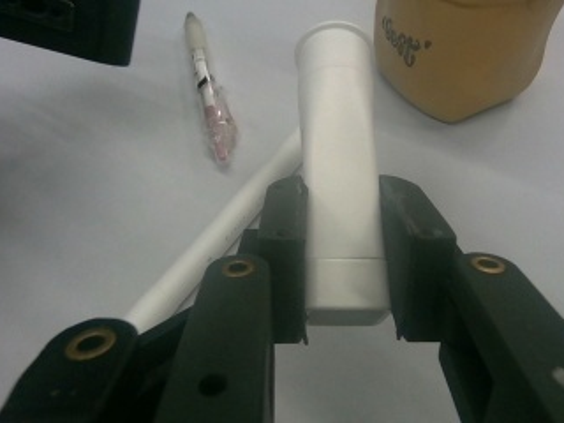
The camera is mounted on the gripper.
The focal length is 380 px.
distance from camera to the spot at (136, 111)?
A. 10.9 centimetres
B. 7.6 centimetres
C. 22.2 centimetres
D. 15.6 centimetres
C
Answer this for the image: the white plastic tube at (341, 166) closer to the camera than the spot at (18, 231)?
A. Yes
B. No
A
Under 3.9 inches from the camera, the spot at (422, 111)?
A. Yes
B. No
B
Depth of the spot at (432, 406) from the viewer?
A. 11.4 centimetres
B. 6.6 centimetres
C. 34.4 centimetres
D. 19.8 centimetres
A
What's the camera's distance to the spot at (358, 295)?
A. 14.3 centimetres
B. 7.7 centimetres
B
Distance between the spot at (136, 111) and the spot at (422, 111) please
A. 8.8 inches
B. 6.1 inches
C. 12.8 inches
B
